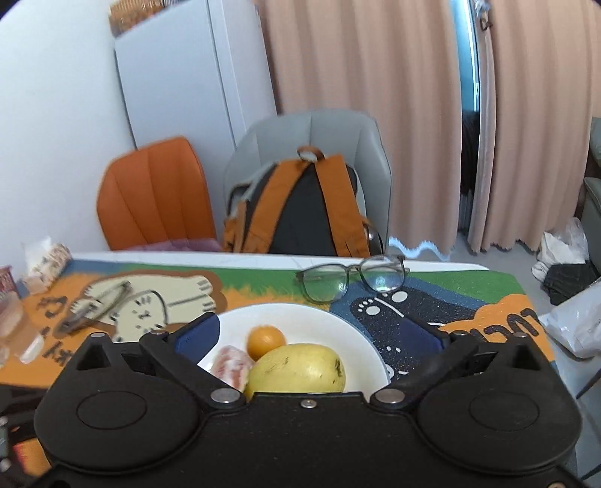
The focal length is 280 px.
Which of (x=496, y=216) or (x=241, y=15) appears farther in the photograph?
(x=496, y=216)

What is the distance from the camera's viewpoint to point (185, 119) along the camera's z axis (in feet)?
2.950

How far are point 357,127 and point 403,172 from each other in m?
0.754

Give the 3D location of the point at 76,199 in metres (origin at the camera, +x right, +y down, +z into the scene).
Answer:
(-0.838, -0.172, 0.740)

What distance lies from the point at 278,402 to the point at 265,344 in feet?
0.599

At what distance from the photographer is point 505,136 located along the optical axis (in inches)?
41.39

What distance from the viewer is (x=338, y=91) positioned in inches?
46.35

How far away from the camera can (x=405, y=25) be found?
907mm

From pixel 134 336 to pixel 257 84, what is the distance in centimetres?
106.3

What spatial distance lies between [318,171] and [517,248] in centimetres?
152.2

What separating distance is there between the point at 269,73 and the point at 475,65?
40.13 inches

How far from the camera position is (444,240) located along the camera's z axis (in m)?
1.429

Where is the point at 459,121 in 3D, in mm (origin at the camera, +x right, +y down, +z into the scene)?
(706, -590, 1077)

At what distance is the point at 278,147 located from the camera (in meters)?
0.739

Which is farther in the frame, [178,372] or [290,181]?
[290,181]

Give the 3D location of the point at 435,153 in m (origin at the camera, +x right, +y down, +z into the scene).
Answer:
(0.623, -0.461, 1.218)

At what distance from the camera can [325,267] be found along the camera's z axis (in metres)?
0.352

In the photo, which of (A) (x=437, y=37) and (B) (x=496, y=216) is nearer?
(A) (x=437, y=37)

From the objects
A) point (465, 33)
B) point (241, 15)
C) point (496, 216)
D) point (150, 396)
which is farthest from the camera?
point (496, 216)

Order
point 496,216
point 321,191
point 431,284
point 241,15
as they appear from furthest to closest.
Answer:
point 496,216 > point 241,15 > point 321,191 > point 431,284

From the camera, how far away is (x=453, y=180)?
124.8 cm

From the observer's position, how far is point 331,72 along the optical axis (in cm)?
112.5

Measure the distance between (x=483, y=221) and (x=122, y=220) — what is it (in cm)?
173.7
